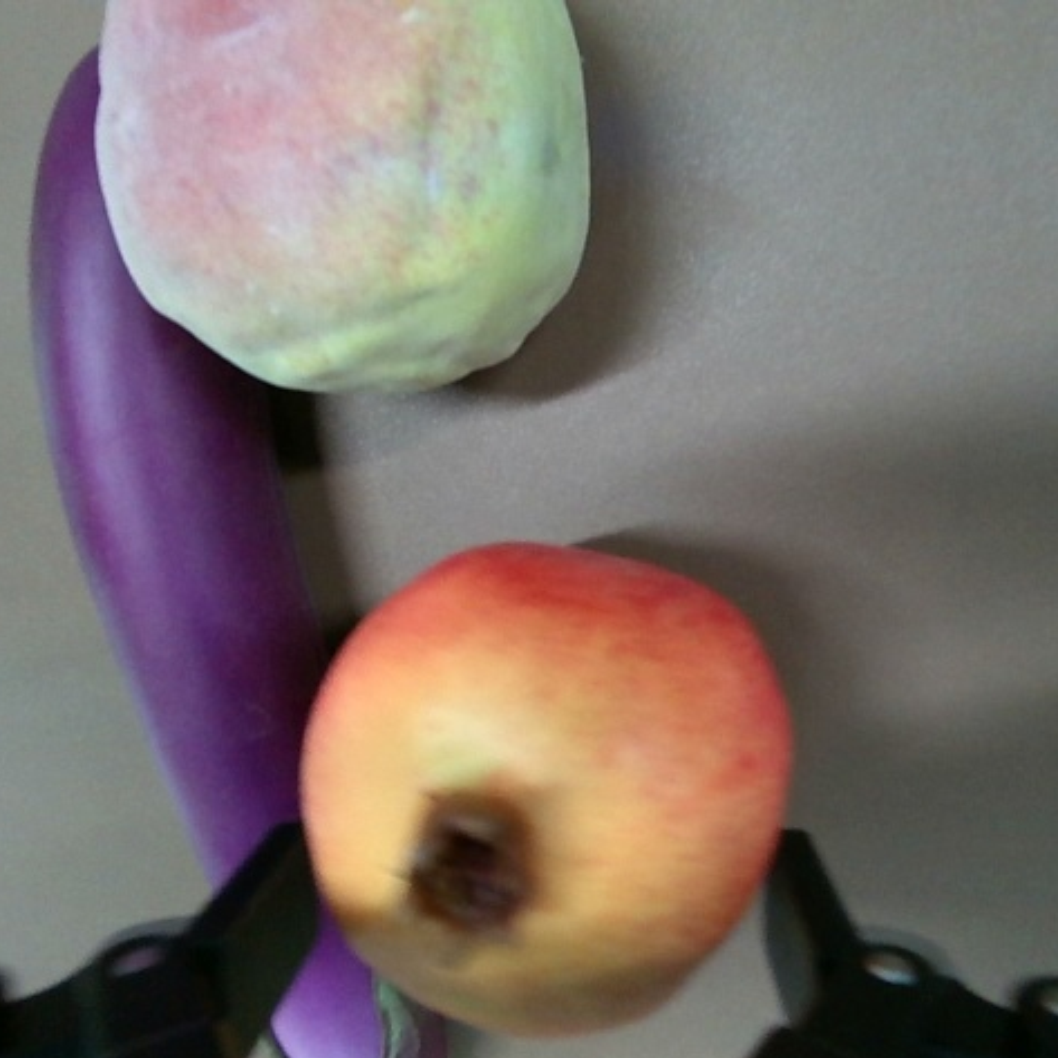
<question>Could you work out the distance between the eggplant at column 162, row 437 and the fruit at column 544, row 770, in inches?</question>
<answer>Straight line: 4 in.</answer>
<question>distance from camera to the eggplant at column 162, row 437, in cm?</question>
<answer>Its depth is about 15 cm.</answer>
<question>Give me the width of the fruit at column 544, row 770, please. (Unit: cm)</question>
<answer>7 cm or so.</answer>
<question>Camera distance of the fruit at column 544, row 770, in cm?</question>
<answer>Estimated at 11 cm.</answer>
